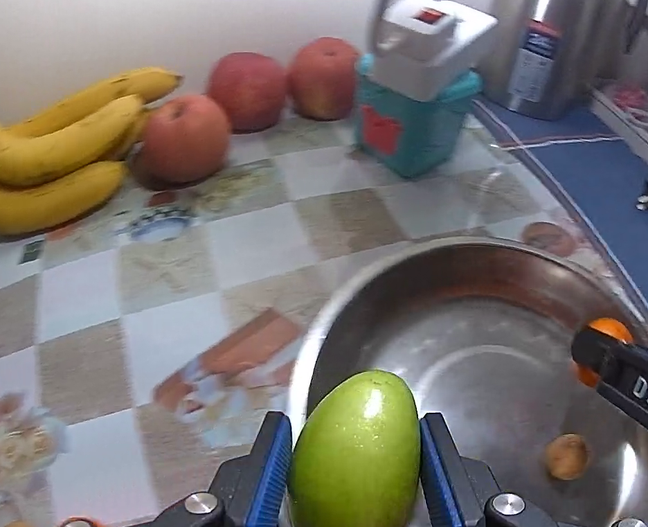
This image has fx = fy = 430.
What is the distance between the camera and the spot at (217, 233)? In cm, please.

Around 29.2 cm.

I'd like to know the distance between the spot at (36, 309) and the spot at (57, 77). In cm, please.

Around 24.2 cm.

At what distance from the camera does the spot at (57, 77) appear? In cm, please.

Around 33.5 cm.

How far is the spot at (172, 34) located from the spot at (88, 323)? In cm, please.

Around 28.5 cm.

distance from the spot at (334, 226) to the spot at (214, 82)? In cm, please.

Around 17.9 cm.

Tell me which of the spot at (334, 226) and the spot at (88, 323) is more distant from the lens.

The spot at (334, 226).

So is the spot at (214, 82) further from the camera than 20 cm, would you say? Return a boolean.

True

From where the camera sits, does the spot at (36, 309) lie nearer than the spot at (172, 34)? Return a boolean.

True

